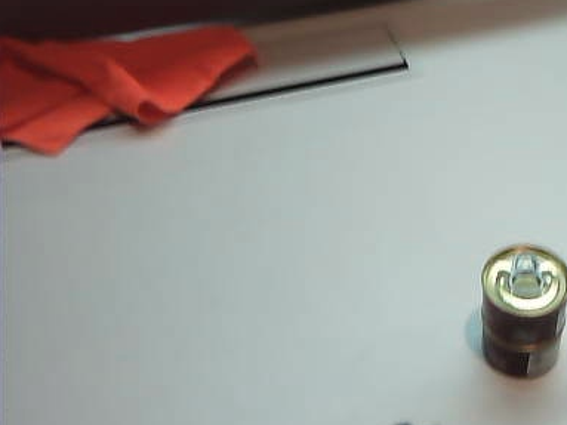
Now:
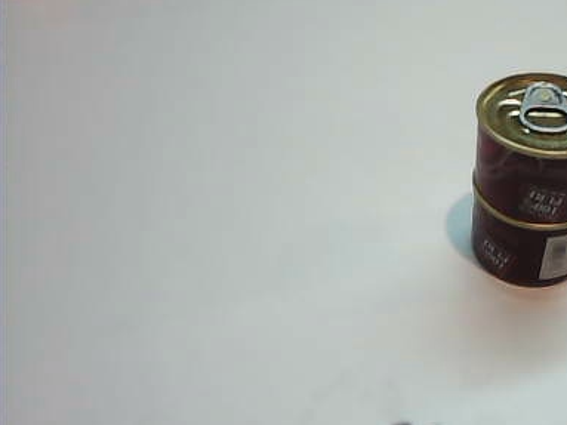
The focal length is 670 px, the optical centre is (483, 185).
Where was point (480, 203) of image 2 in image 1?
[485, 327]
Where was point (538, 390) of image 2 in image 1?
out of view
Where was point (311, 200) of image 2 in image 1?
[373, 317]
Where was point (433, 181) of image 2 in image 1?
[454, 298]
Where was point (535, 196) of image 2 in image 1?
[520, 332]
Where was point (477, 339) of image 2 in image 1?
[486, 420]
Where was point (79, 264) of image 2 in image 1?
[230, 373]
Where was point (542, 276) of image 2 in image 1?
[528, 373]
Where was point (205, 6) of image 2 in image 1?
[280, 147]
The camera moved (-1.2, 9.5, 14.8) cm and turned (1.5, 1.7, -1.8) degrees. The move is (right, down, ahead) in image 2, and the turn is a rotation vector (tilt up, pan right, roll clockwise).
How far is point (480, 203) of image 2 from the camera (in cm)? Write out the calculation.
Match in image 1: (485, 327)
Lens distortion: small
With the camera's turn undone = (485, 327) rotated by (-1.5, -1.7, 1.8) degrees = (460, 345)
Disparity in y = 345 − 203 = 142 px
Pixels from centre = 345 − 185 = 160 px
Depth = (focal length × move down − pixels from centre × move ahead) / disparity = (670 × 9.5 − 160 × 14.8) / 142 = (6365 − 2368) / 142 = 3997 / 142 = 28.1 cm
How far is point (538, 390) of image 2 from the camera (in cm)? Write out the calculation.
Match in image 1: out of view, so can't triangulate
Depth ≈ 24.8 cm
